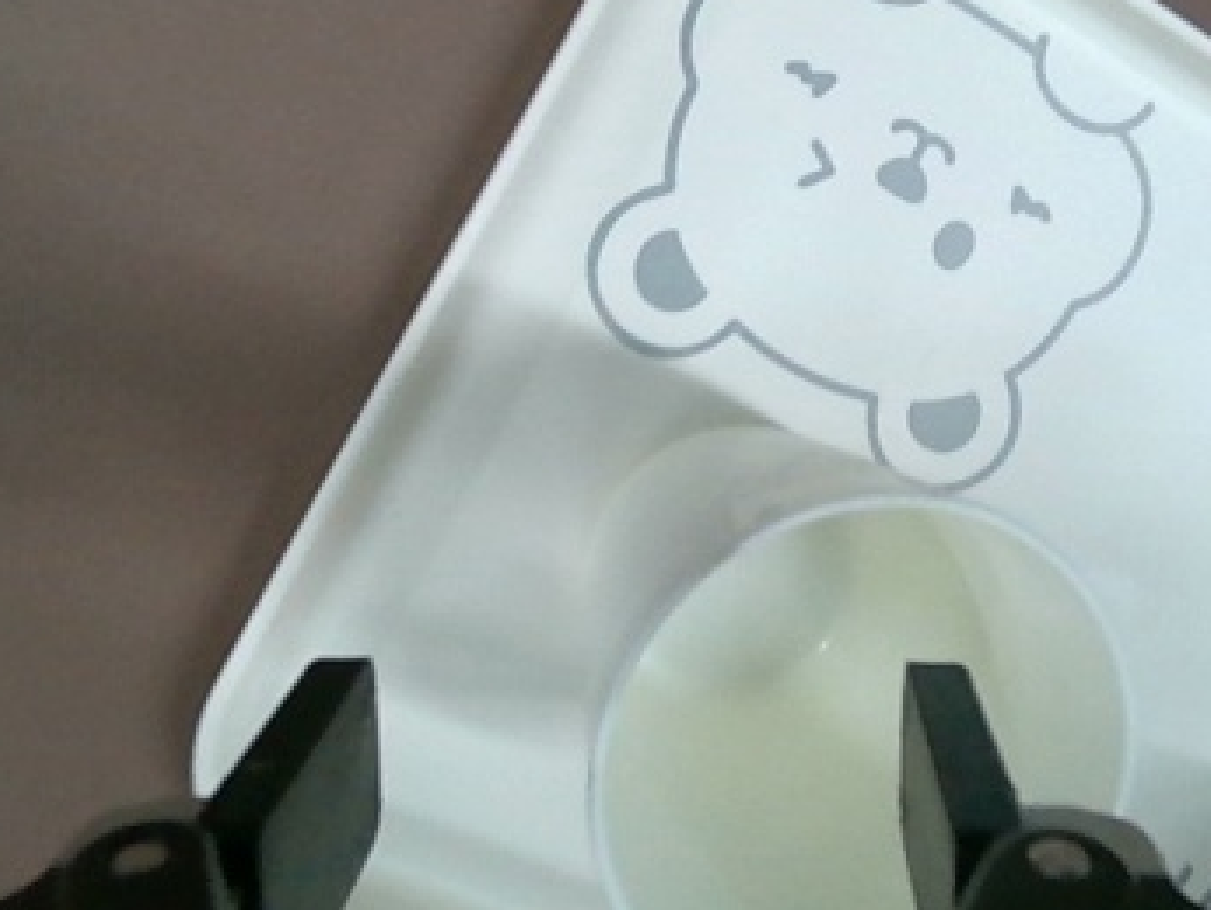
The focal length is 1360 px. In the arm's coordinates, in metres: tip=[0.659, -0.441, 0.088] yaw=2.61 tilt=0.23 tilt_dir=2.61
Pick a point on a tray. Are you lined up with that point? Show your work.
Tray: pixel (862, 173)
Spot straight below the gripper: (615, 714)
Gap right in the image ≈ 0.059 m
Gap up in the image ≈ 0.069 m
Image right, in the arm's axes = (cos(yaw), sin(yaw)) = (cos(2.61), sin(2.61)) = (-0.862, 0.507)
Image up, in the arm's axes = (-sin(yaw), cos(yaw)) = (-0.507, -0.862)
Move = gap right * image right + gap up * image up = 0.059 * (-0.862, 0.507) + 0.069 * (-0.507, -0.862) = (-0.086, -0.030) m
Target = tip + move = (0.659, -0.441) + (-0.086, -0.030) = (0.573, -0.471) m
Length of the move = sqrt((-0.086)^2 + (-0.030)^2) = 0.091 m
Lined up (within 0.02 m)? 0.091 >= 0.02, so no
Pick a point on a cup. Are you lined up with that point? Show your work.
Cup: pixel (715, 554)
Spot straight below the gripper: (615, 714)
Gap right in the image ≈ 0.015 m
Gap up in the image ≈ 0.020 m
Image right, in the arm's axes = (cos(yaw), sin(yaw)) = (cos(2.61), sin(2.61)) = (-0.862, 0.507)
Image up, in the arm's axes = (-sin(yaw), cos(yaw)) = (-0.507, -0.862)
Move = gap right * image right + gap up * image up = 0.015 * (-0.862, 0.507) + 0.020 * (-0.507, -0.862) = (-0.023, -0.010) m
Target = tip + move = (0.659, -0.441) + (-0.023, -0.010) = (0.636, -0.451) m
Length of the move = sqrt((-0.023)^2 + (-0.010)^2) = 0.025 m
Lined up (within 0.02 m)? 0.025 >= 0.02, so no
